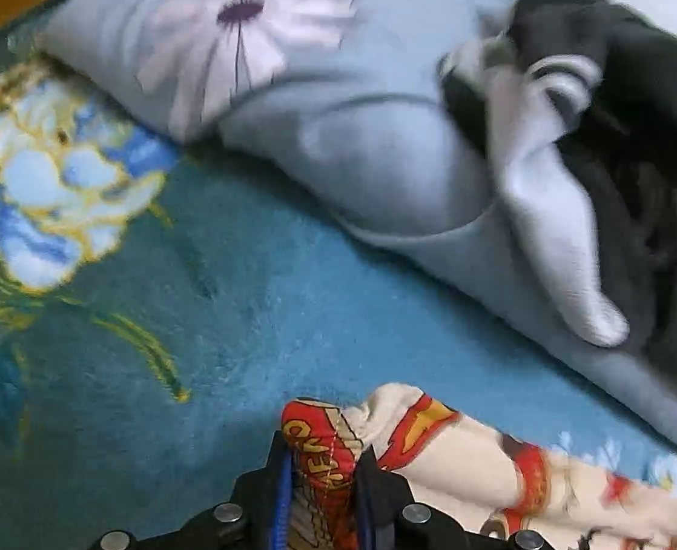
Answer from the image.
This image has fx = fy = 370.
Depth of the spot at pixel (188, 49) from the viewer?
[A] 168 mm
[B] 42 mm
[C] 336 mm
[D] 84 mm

[A]

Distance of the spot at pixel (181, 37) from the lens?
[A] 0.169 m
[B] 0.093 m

[A]

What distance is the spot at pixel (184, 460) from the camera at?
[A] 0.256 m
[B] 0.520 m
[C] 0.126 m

[C]

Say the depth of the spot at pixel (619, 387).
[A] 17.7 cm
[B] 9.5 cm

[A]

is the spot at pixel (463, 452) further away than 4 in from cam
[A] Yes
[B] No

[A]

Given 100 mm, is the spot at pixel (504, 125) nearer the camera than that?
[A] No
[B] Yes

[A]

